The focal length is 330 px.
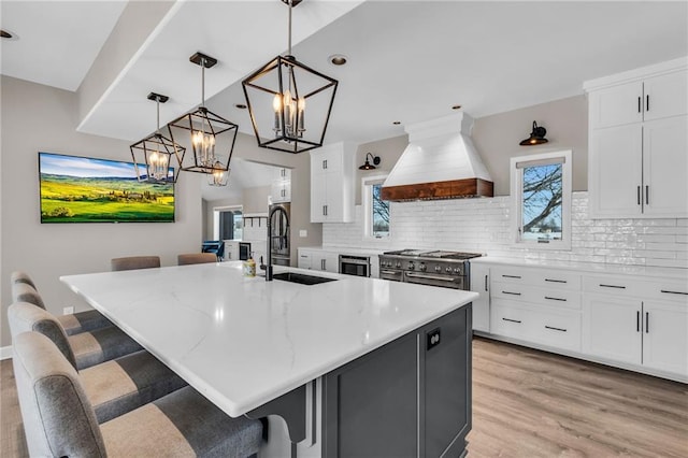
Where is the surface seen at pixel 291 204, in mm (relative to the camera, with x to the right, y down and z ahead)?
(-919, -426, 5883)

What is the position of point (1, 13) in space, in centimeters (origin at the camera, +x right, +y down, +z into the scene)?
(-245, -154, 239)

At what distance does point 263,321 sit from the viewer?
4.38 ft

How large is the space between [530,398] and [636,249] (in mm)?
1933

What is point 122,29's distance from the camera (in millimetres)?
2414

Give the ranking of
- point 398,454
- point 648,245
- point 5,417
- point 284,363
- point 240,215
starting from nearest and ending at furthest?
1. point 284,363
2. point 398,454
3. point 5,417
4. point 648,245
5. point 240,215

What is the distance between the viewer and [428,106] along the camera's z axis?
387 cm

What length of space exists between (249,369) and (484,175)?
3836mm

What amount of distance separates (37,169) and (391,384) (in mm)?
4167

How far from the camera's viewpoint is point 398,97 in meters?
3.59

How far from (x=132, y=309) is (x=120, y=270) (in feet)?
6.10

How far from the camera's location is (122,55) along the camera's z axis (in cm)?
236

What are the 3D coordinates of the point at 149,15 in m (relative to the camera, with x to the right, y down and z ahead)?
(-1.12, -1.23, 1.93)

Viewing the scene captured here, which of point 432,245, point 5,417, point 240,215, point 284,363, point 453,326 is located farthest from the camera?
point 240,215

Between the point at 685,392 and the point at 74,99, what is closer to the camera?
the point at 685,392

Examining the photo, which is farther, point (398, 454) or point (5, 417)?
point (5, 417)

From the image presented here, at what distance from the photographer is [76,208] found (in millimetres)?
3652

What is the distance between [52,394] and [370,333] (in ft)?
2.86

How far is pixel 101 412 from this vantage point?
1.27 meters

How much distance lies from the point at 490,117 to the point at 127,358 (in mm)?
4354

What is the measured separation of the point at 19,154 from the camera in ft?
11.0

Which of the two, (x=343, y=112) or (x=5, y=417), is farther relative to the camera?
(x=343, y=112)

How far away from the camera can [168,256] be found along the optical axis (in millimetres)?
4375
